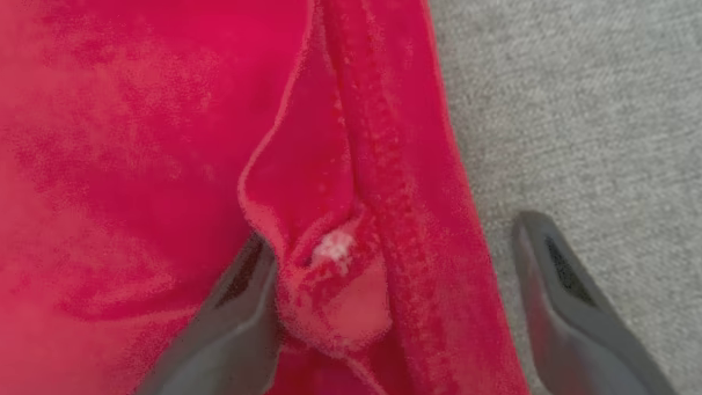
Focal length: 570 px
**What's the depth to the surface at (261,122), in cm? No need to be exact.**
Roughly 10 cm from the viewpoint.

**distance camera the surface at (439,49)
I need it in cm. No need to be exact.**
Looks like 10 cm.

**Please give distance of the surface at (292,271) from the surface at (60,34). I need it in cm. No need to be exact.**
Estimated: 6 cm.

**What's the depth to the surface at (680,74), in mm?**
Maybe 98 mm.

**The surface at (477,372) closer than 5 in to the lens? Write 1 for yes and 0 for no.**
1

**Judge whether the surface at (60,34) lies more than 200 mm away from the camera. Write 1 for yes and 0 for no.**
0

